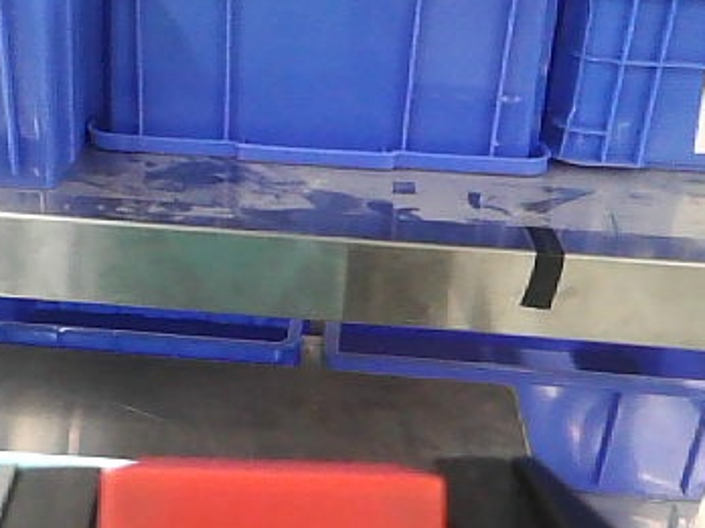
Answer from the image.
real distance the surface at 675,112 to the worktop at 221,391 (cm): 40.8
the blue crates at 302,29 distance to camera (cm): 73.0
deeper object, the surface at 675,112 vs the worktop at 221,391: surface at 675,112
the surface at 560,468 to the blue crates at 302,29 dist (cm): 70.7
